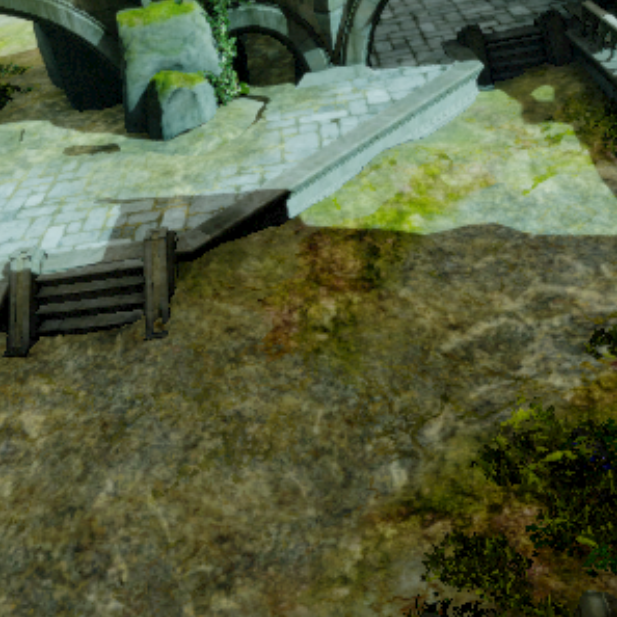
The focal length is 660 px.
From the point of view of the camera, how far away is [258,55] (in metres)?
23.1

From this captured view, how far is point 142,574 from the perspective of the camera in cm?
940

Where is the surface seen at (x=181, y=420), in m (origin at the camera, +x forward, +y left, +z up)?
(11.33, 2.22, -1.94)

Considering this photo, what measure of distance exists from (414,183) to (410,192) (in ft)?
1.25

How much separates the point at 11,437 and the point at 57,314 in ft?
10.1

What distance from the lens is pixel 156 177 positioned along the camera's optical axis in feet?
54.8

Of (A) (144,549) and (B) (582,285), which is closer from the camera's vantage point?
(A) (144,549)

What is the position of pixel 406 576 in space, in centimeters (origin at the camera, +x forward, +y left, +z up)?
(865, -121, -343)

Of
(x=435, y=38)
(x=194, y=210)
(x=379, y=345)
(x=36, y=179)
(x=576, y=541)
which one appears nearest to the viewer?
(x=576, y=541)

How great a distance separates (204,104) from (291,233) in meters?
5.66

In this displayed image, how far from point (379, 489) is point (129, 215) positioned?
28.8 feet

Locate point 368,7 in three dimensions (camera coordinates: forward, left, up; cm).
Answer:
(1911, -163, 853)

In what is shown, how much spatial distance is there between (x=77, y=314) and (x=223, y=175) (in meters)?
5.13

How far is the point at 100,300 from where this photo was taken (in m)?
13.6

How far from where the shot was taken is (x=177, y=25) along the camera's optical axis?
18.1 m

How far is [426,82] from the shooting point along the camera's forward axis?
18.9 metres

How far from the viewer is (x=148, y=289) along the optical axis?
13.3 m

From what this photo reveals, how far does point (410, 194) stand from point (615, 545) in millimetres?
10022

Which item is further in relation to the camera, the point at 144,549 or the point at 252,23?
the point at 252,23

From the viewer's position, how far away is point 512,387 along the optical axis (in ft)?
38.5

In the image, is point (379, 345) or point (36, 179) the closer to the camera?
point (379, 345)

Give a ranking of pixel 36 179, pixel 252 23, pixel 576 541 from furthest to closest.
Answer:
pixel 252 23
pixel 36 179
pixel 576 541

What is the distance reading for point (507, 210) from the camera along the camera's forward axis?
611 inches
